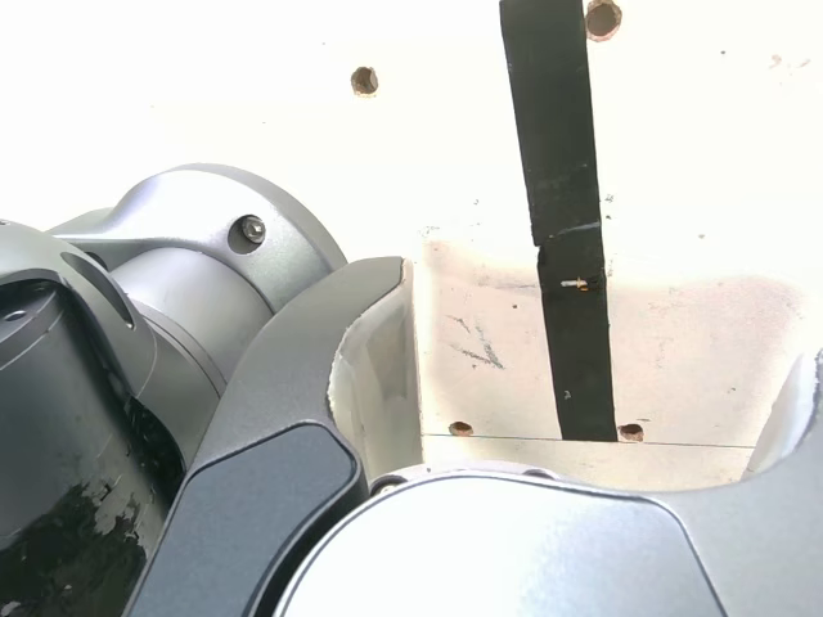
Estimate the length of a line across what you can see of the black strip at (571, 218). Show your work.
True size ~ 1.9 cm
Edges: (533, 223), (599, 215)
Size in the image = sqrt((599 - 533)**2 + (223 - 215)**2) = 66 px
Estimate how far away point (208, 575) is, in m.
0.06
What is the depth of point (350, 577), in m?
0.05
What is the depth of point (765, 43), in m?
0.11
